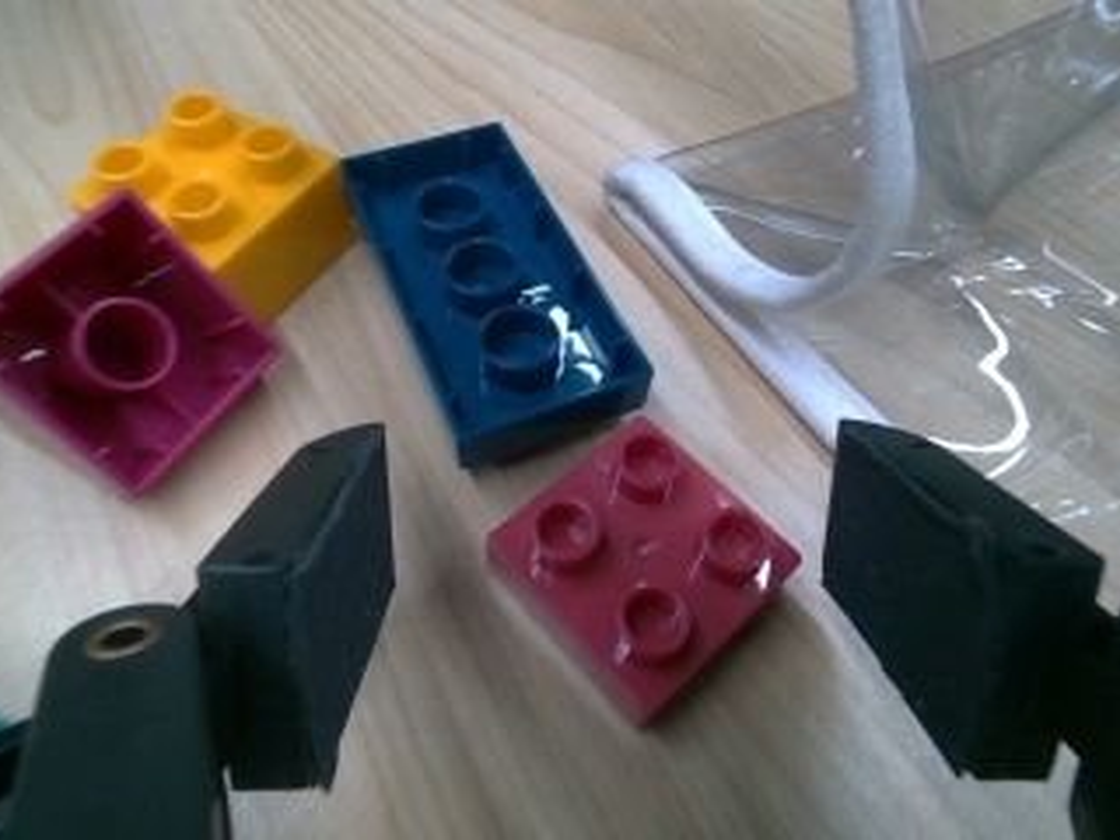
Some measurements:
In this photo, of the blue brick seen at [495, 292] and the red brick seen at [645, 565], the one closer to the camera is the red brick.
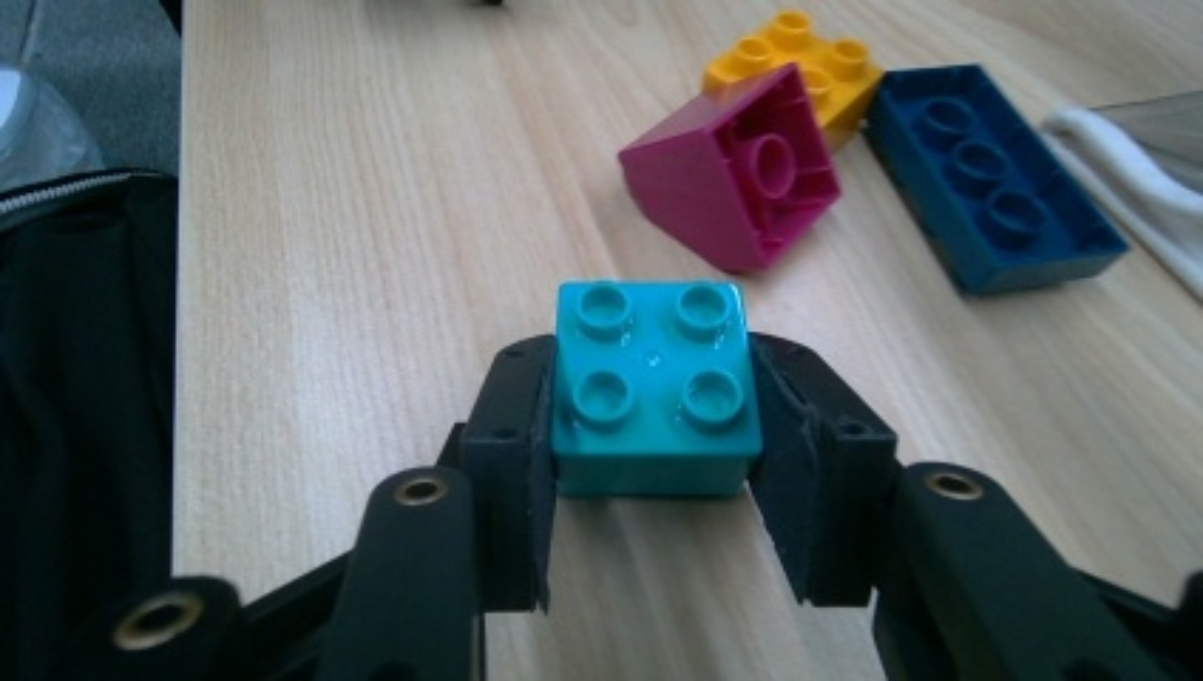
In this photo, of the teal four-stud brick seen at [653, 387] and the magenta brick seen at [739, 165], the one closer to the camera is the teal four-stud brick.
